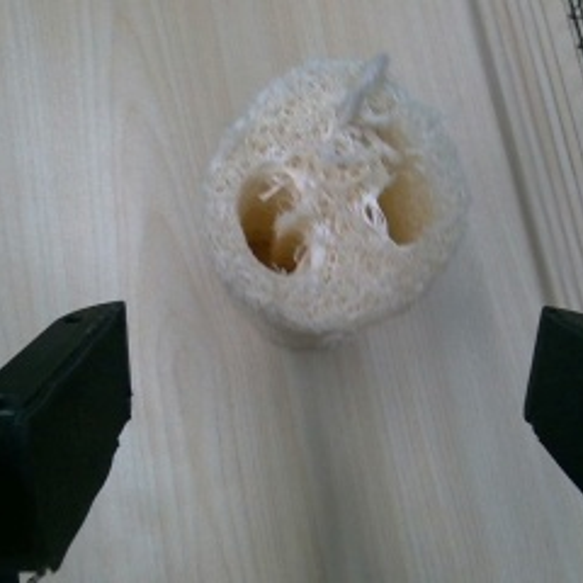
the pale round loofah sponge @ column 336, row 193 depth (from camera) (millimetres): 121
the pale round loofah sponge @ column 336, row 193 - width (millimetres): 60
